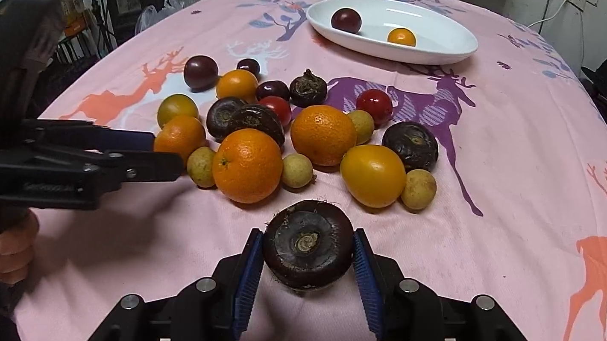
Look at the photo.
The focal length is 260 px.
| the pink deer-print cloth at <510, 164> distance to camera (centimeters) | 18.1 |
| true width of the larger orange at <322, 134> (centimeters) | 4.1 |
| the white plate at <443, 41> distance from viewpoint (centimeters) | 33.3 |
